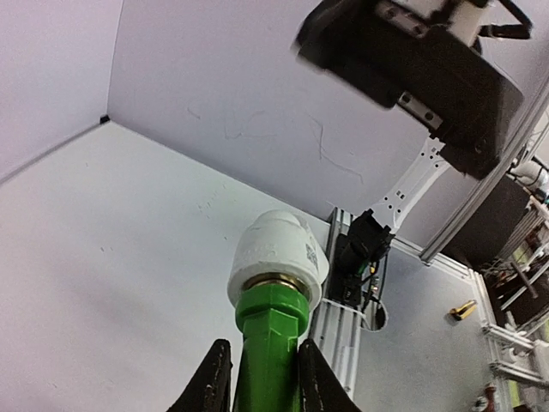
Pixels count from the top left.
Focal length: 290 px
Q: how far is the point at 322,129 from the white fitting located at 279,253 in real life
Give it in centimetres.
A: About 59.9 cm.
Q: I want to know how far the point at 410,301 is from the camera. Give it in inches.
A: Roughly 23.7 in from the viewpoint.
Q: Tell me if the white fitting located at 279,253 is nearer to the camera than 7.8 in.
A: yes
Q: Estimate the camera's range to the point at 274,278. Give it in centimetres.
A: Roughly 10.1 cm.
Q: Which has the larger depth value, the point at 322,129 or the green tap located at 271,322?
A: Looks like the point at 322,129.
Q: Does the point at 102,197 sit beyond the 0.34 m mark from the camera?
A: yes
